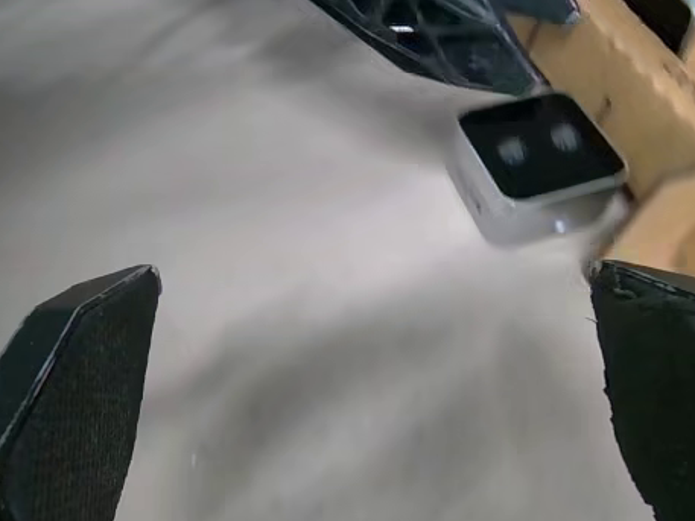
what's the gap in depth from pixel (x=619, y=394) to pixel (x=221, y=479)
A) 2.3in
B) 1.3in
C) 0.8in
A) 2.3in

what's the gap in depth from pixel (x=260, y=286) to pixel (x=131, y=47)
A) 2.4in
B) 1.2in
A) 2.4in

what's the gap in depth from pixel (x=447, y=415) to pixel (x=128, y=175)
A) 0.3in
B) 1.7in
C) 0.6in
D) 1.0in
B) 1.7in

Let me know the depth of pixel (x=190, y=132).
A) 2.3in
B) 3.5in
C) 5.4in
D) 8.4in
D) 8.4in

